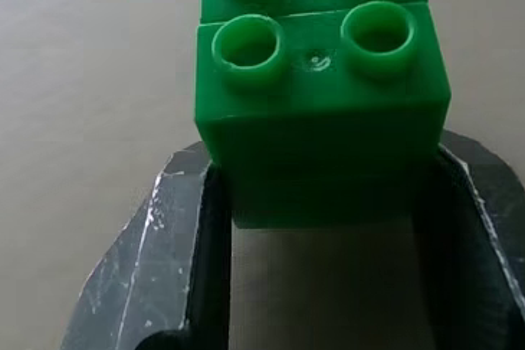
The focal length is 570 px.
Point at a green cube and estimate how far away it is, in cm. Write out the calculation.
Position in the image: (322, 88)
Edges: (197, 87), (442, 63)
Apparent size = √((442 − 197)² + (87 − 63)²) = 246 px
Physical size ≈ 3.3 cm
Depth = focal length × physical size / apparent size = 570 × 3.3 / 246 = 7.6 cm
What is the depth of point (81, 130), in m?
0.14
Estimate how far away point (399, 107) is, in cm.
7.4
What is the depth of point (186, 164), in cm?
8.7
